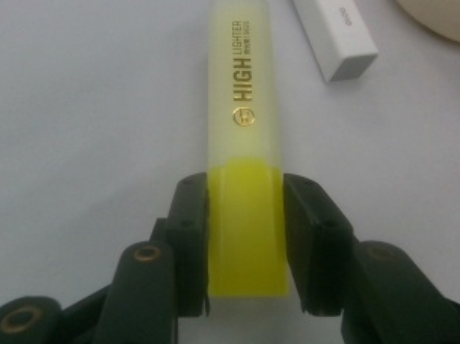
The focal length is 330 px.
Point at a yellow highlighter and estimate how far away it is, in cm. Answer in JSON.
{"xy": [246, 248], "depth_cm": 8.2}
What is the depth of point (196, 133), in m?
0.141
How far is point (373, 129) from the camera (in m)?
0.151
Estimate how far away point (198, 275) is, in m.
0.073
